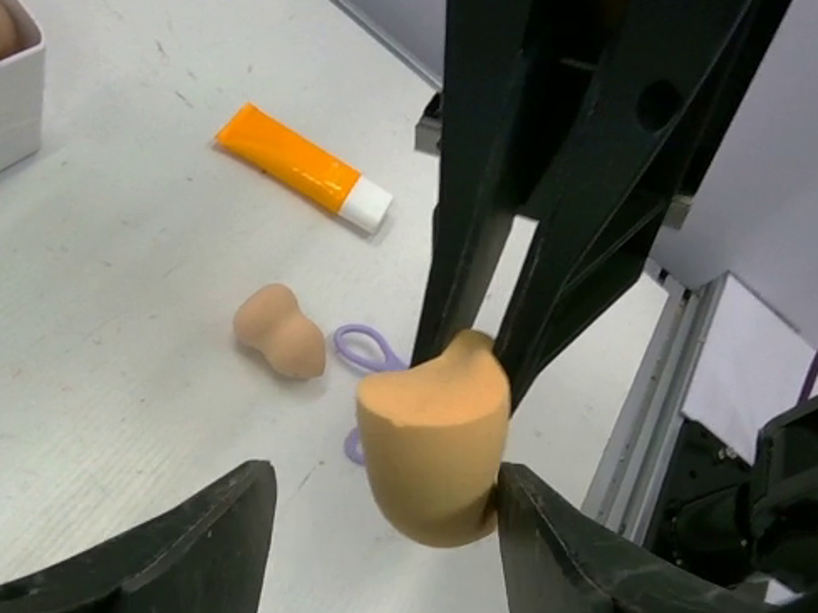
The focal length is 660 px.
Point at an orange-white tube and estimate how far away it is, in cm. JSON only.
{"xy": [302, 163], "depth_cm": 42.3}
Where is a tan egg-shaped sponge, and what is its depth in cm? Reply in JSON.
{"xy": [433, 439], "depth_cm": 12.7}
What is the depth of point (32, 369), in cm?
31.7
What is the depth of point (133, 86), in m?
0.41
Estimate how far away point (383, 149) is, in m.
0.49
